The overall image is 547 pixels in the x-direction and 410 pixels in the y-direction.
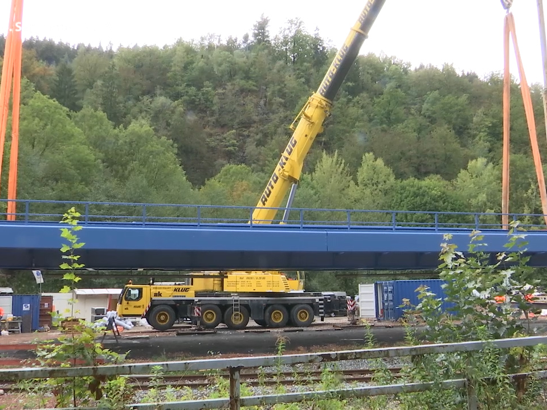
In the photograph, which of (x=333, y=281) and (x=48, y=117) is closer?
(x=333, y=281)

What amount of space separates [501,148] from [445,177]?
24.7 feet

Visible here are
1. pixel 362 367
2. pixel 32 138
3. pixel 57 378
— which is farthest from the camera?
pixel 32 138

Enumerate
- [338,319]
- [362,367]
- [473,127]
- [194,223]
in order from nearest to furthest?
[362,367] → [194,223] → [338,319] → [473,127]

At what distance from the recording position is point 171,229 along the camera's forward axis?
13.9 meters

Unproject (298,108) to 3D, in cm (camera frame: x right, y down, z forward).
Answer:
(347, -1351, 7508)

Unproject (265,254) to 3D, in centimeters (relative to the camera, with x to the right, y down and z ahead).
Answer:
(-24, 143, 1558)

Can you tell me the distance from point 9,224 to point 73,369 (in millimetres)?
10367

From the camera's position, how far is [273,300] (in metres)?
20.6

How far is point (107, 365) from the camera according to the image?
4512 millimetres

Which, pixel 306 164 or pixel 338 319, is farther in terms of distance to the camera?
pixel 306 164

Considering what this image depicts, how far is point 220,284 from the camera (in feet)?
69.0

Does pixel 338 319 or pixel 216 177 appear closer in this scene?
pixel 338 319

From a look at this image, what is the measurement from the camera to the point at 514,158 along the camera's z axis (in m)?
55.7

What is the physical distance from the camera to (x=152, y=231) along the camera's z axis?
13763mm

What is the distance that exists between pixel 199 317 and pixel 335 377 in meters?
15.1

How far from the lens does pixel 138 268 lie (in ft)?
54.8

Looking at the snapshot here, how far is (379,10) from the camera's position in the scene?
1763 cm

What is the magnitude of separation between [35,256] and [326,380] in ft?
38.4

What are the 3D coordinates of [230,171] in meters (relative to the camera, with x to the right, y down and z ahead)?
(-4.81, -3.79, 60.14)

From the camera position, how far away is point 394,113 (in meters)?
76.8

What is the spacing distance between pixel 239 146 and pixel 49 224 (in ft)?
211

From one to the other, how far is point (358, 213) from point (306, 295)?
84.6 ft
